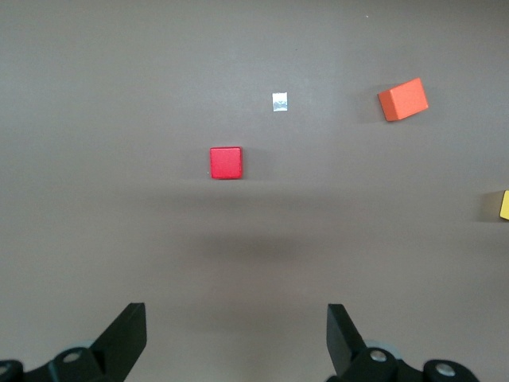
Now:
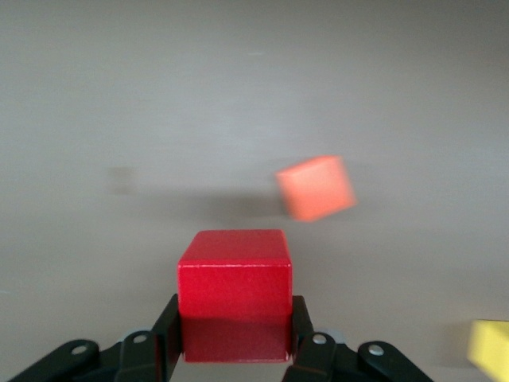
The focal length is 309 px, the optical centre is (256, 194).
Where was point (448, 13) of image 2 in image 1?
out of view
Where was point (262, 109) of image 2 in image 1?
[365, 53]
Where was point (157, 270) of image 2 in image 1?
[298, 161]
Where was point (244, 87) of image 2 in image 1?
[354, 40]
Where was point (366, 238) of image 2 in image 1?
[432, 136]
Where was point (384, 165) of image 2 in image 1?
[445, 87]
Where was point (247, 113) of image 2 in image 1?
[356, 56]
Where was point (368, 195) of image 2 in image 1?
[434, 107]
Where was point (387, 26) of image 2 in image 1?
out of view
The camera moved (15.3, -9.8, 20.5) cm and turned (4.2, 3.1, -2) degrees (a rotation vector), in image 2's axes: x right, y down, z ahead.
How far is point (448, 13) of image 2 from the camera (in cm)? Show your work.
Same point in image 1: out of view, so can't triangulate
Depth by eye ≈ 32.2 cm
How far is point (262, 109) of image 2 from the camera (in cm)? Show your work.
Same point in image 1: (365, 53)
Lens distortion: small
Without the rotation = (365, 53) rotated by (-4.2, -3.1, 2) degrees = (348, 85)
Parallax in x = 348 - 262 = 86 px
Pixels from centre = 348 - 256 = 92 px
Depth = (focal length · move right - pixels from centre · move ahead) / parallax = (309 · 15.3 - 92 · 20.5) / 86 = (4727.7 - 1886) / 86 = 2841.7 / 86 = 33.0 cm
